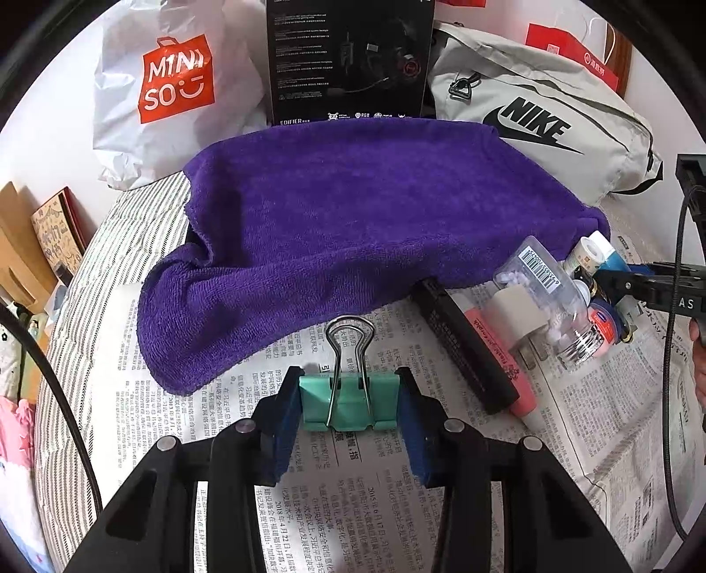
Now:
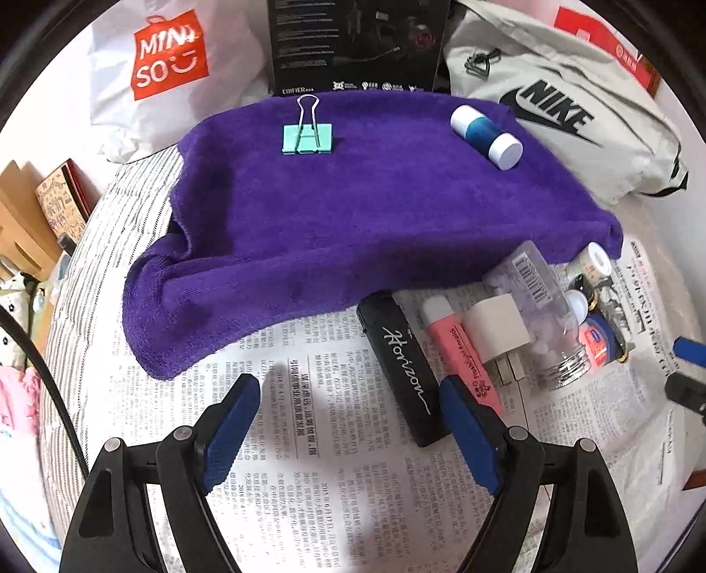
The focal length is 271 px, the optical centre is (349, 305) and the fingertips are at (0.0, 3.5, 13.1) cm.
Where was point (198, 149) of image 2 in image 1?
[209, 169]
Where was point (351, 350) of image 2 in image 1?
[382, 351]
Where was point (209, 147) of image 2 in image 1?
[218, 170]
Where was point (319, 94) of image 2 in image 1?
[318, 123]
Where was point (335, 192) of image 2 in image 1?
[346, 210]
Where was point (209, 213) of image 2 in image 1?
[226, 228]
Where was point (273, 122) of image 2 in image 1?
[278, 147]
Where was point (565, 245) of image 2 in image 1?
[561, 242]
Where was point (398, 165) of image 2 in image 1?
[402, 183]
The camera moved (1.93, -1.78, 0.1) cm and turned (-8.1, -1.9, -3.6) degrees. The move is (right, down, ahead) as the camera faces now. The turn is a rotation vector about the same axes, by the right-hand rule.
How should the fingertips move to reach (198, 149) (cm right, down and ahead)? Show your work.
Match in image 1: (209, 169)
Lens distortion: too large to triangulate
Estimated depth ≈ 16.8 cm
Right of the camera ≈ -12.3 cm
Down from the camera ≈ -12.8 cm
Offset = (right, down, depth) − fingertips = (-12.3, -12.8, 16.8) − (0.0, 3.5, 13.1) = (-12.3, -16.3, 3.7) cm
Between the fingers? no
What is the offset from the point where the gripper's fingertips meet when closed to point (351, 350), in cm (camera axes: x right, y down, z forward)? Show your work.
Match in image 1: (382, 351)
Lens distortion: small
Corrected for the turn = (382, 351) rotated by (8.1, 1.9, 3.6) degrees = (389, 315)
Disparity in x = 389 − 351 = 38 px
Pixels from centre = 389 − 349 = 40 px
Depth = (focal length × move right − pixels from centre × move ahead) ÷ disparity = (271 × 1.93 − 40 × 0.1) ÷ 38 = (523.03 − 4) ÷ 38 = 519.03 ÷ 38 = 13.7 cm
Right of the camera = (x − centre x) × depth ÷ focal length = (351 − 349) × 13.7 ÷ 271 = 0.1 cm
Down from the camera = (y − centre y) × depth ÷ focal length = (350 − 305) × 13.7 ÷ 271 = 2.3 cm
Offset = (right, down, depth) − fingertips = (0.1, 2.3, 13.7) − (0.0, 3.5, 13.1) = (0.1, -1.2, 0.6) cm
Between the fingers? maybe
